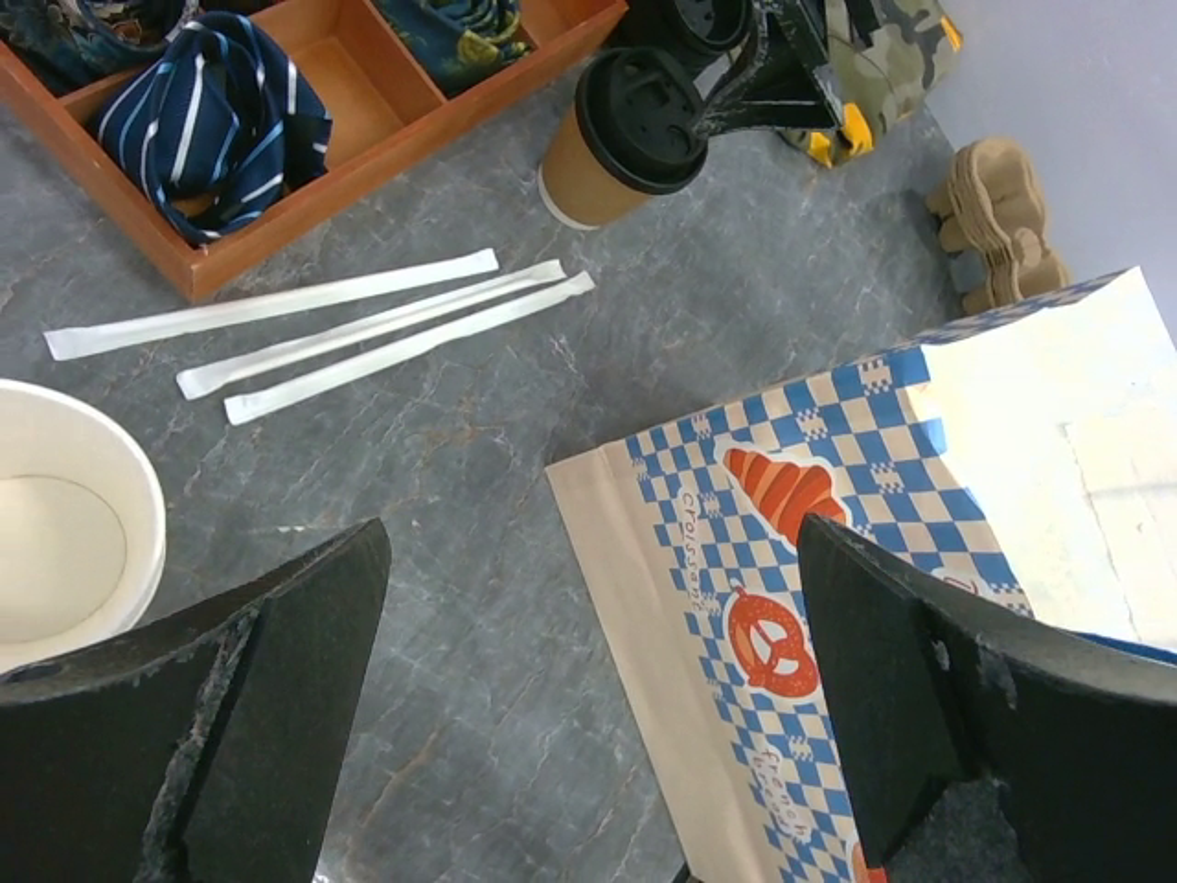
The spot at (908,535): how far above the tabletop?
24.5 centimeters
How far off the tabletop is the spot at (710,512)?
15.3 centimeters
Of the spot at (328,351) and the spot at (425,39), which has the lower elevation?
The spot at (328,351)
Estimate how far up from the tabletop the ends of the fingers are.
27.8 centimeters
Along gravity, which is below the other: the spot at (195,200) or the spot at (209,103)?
The spot at (195,200)
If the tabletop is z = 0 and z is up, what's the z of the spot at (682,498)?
13.5 centimeters
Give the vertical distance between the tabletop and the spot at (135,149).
6.6 centimeters
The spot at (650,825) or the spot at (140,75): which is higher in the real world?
The spot at (140,75)
